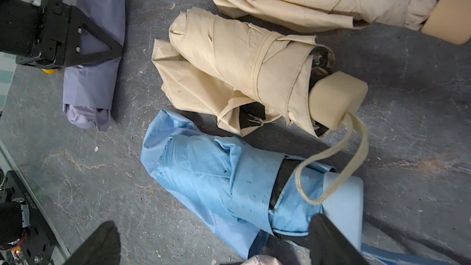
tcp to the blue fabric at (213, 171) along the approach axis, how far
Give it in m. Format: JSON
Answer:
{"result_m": 0.100}
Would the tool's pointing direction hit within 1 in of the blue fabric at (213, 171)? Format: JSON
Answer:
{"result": false}
